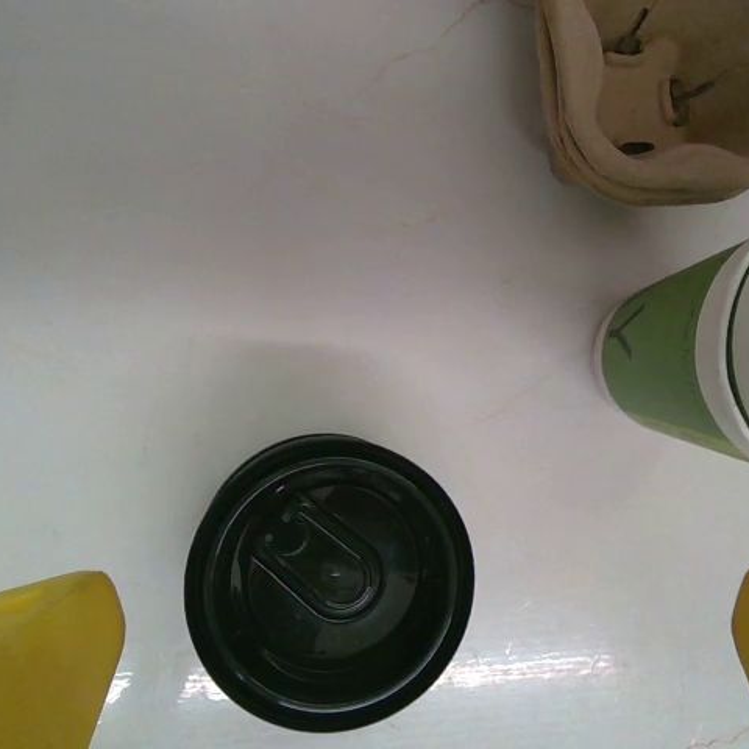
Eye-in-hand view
Can you confirm whether the gripper is to the right of the brown cardboard carrier seen at <673, 92>? True or false?
False.
Toward the brown cardboard carrier seen at <673, 92>: must the lone black lid seen at <330, 581> shift left or right in the frame?
Right.
On the screen, to get to the lone black lid seen at <330, 581>, which vertical direction does the brown cardboard carrier seen at <673, 92> need to take?
Down.
Moving the gripper 5 cm ahead, are its fingertips carried past the lone black lid seen at <330, 581>? True or false?
False.
